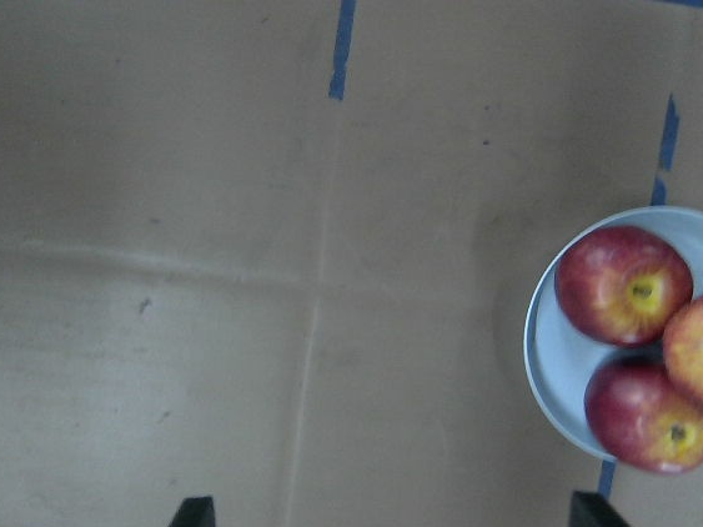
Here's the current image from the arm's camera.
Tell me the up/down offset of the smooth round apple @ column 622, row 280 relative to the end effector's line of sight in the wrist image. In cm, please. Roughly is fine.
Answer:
5 centimetres up
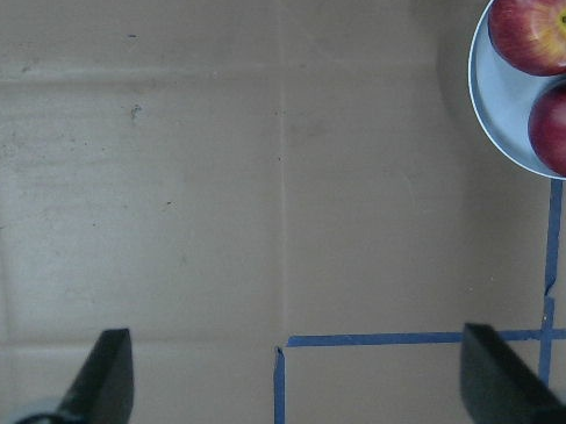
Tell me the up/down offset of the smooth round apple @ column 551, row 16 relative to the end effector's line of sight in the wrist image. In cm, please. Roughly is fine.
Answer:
12 centimetres up
